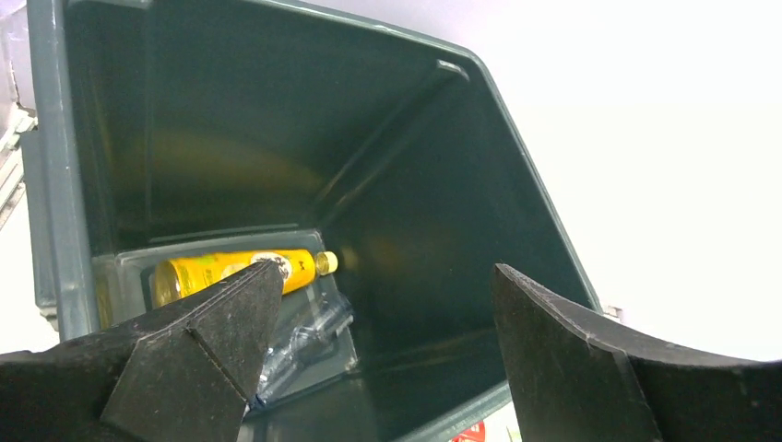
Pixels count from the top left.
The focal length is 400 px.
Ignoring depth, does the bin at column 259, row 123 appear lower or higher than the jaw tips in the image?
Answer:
higher
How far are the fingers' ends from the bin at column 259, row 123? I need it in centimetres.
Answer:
about 25.2 cm
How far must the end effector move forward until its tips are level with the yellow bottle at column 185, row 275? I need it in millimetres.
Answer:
about 128 mm
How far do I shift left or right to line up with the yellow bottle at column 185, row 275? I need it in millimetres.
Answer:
left by 208 mm
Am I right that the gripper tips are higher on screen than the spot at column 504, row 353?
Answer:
yes
